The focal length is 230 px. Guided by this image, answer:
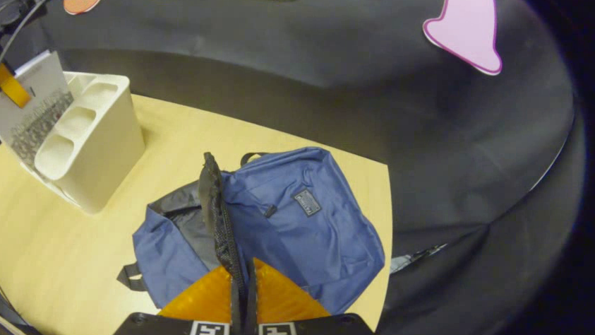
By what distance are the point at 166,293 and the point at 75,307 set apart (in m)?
0.225

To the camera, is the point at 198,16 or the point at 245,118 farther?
the point at 245,118

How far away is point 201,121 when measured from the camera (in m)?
0.523

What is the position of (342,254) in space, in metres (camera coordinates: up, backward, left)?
(-0.139, -0.316, -0.072)

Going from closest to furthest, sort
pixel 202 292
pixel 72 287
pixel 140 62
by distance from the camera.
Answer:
pixel 202 292 < pixel 72 287 < pixel 140 62

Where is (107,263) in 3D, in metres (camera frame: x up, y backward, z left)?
(-0.188, -0.265, 0.314)

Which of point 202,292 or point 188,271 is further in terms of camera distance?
point 188,271

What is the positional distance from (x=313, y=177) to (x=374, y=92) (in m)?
0.208

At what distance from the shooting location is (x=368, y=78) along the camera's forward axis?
1.216ft

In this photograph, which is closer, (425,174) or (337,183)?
(337,183)

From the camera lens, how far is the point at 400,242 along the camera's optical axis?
2.075 feet

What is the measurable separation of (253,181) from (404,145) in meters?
0.332

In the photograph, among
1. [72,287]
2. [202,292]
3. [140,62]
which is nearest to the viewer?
[202,292]

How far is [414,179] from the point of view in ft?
1.697

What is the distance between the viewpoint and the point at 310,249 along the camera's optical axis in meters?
0.311

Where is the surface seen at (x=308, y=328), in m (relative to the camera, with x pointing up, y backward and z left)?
(-0.065, -0.066, -0.009)

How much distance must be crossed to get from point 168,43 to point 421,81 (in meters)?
0.509

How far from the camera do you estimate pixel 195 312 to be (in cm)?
7.2

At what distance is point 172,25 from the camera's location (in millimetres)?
348

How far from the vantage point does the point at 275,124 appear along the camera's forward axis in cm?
54.4

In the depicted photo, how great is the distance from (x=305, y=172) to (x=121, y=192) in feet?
1.169

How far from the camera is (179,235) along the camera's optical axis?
0.931ft

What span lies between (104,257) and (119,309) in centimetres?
11.2
